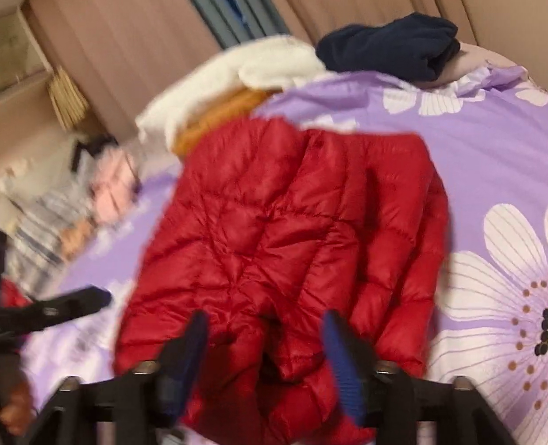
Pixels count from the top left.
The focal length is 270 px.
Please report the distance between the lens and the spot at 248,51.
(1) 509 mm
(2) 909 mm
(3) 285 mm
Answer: 1
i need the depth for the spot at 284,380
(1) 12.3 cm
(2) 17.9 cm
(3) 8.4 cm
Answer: 1
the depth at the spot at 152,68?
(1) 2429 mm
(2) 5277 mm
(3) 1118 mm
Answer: 3
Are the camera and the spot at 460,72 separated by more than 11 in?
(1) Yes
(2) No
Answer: 1
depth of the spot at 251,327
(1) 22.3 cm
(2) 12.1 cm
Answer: 2
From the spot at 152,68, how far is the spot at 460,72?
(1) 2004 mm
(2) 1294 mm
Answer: 2
